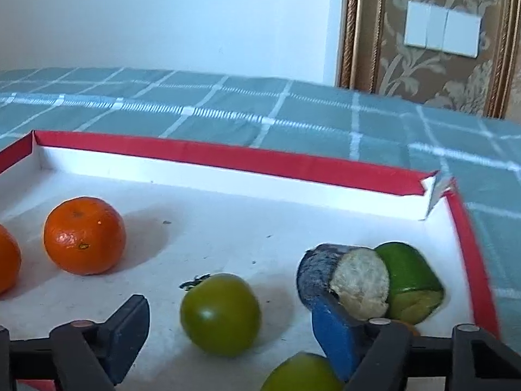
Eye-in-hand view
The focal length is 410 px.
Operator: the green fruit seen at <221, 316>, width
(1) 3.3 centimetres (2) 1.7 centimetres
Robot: (1) 3.3 centimetres
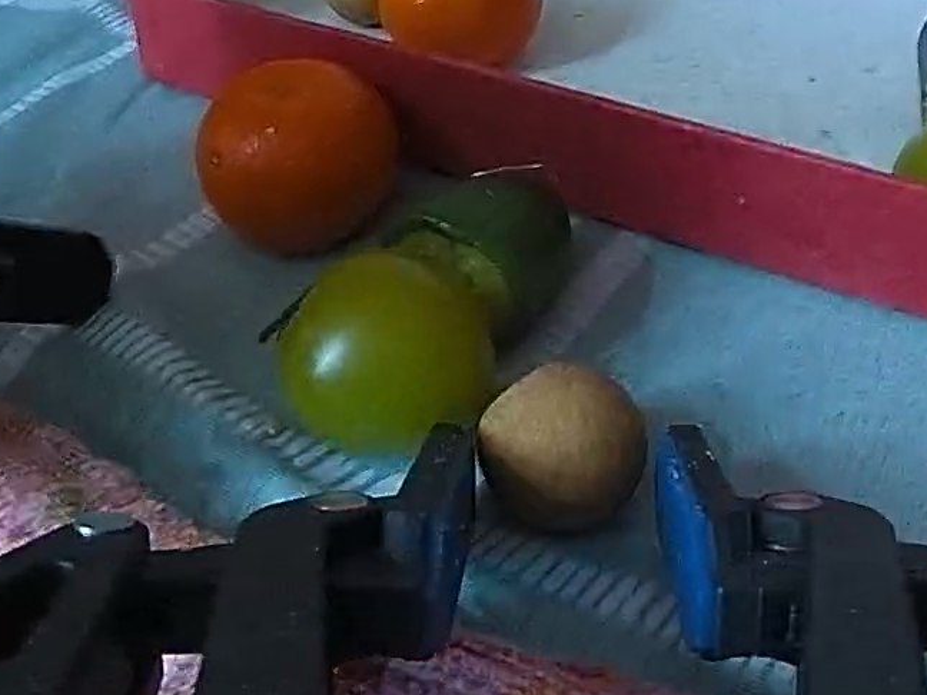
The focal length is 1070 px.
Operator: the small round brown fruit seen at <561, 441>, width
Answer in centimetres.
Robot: 2.3 centimetres.
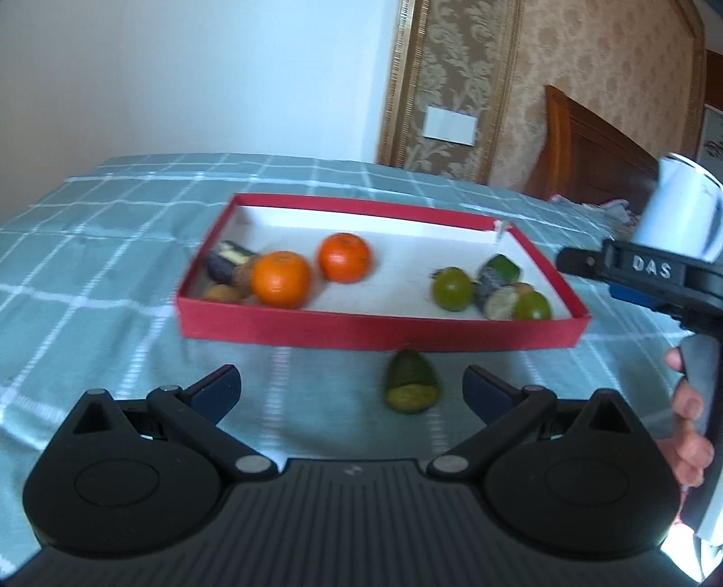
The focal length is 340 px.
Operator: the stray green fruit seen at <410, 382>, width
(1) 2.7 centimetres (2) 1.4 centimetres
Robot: (1) 2.7 centimetres
